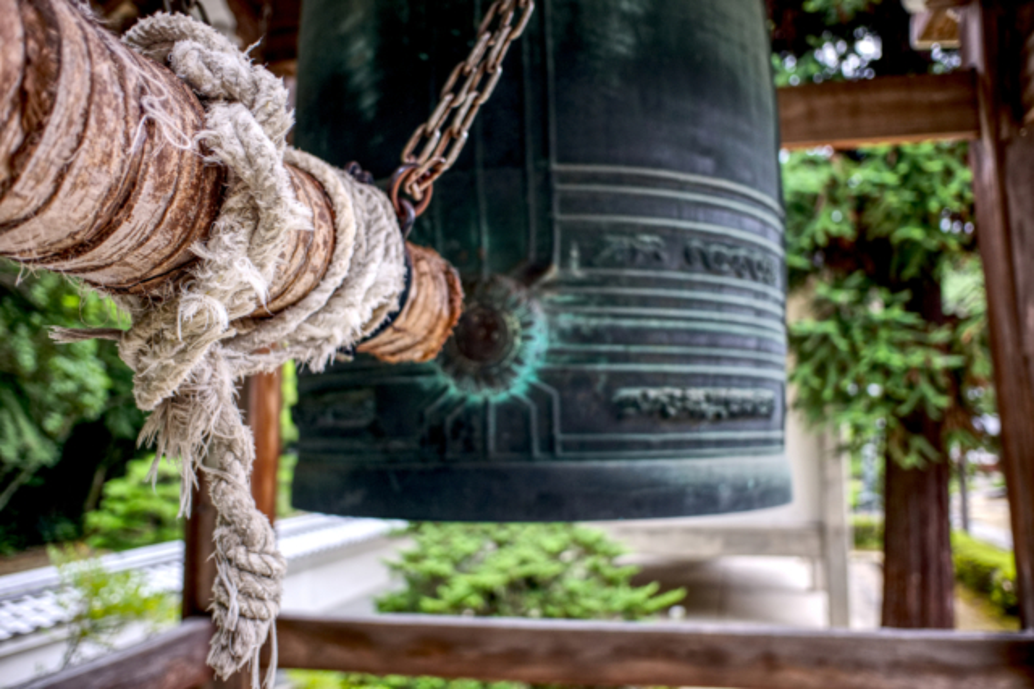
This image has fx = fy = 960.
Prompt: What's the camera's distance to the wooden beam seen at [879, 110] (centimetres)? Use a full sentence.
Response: From the lens, the wooden beam seen at [879, 110] is about 273.5 cm away.

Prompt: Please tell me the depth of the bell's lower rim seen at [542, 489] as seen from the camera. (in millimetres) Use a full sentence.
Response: Relative to the camera, the bell's lower rim seen at [542, 489] sits at a depth of 1739 mm.

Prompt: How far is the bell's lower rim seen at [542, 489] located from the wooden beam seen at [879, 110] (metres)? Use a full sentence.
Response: From the bell's lower rim seen at [542, 489] to the wooden beam seen at [879, 110] it is 1.683 m.

